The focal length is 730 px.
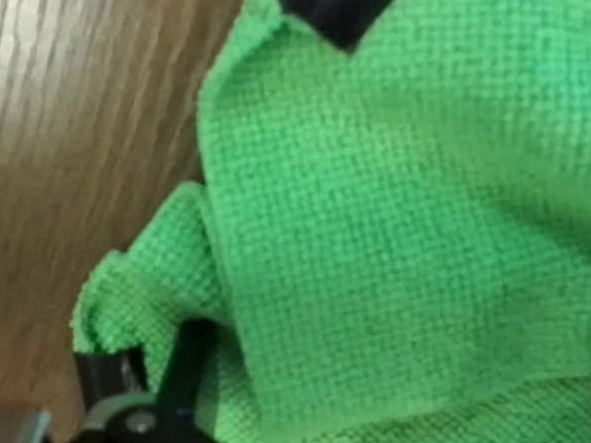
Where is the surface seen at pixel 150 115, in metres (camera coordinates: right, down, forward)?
(-0.028, -0.020, 0.144)

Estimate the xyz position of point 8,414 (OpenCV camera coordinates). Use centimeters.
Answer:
(-4.3, 2.9, 10.9)

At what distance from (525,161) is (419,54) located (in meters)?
0.027

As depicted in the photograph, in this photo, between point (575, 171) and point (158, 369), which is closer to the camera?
point (575, 171)

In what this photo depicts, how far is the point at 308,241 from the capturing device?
14.1 cm

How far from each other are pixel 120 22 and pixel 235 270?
5.1 centimetres

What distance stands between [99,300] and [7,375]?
3.7 centimetres

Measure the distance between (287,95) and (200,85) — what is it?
0.70 inches

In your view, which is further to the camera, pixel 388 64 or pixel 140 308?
pixel 140 308

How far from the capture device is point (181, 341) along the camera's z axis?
14.0 centimetres

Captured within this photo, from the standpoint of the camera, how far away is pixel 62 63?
141mm

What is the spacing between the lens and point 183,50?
139 millimetres

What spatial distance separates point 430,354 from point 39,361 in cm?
9.0

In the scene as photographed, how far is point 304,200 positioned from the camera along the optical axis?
139mm

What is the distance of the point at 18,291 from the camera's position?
0.161 meters

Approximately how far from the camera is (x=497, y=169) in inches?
5.35

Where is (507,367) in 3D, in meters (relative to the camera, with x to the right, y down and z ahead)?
(0.044, 0.031, 0.151)

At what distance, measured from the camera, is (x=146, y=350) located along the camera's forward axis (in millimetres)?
156

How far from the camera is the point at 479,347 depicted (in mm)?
148

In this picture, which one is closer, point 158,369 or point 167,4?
point 167,4

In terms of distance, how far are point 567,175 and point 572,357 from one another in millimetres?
42
